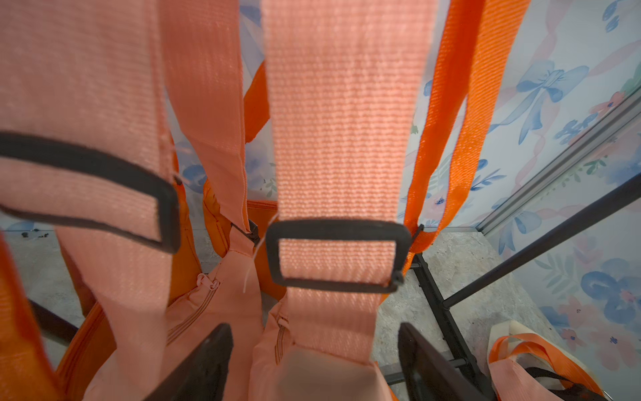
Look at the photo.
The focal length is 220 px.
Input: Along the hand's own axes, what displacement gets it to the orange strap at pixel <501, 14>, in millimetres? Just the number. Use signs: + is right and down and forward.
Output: [66, -108, 36]
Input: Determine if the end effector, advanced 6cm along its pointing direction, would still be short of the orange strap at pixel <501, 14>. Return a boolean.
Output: false
